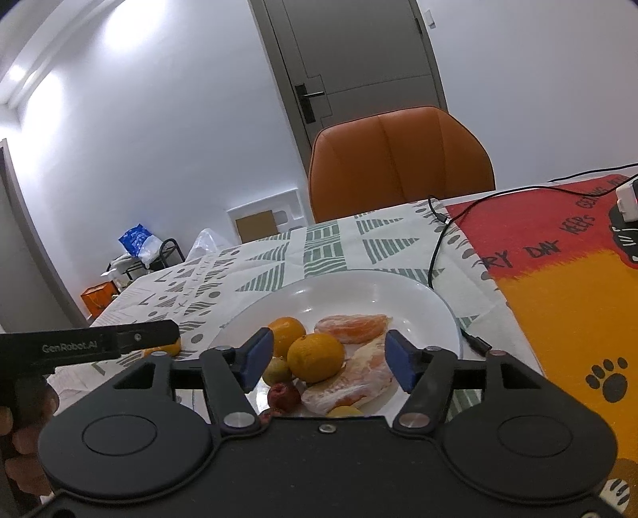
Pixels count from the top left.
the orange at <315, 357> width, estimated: 0.044 m.
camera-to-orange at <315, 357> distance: 0.209 m.
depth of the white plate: 0.222 m.
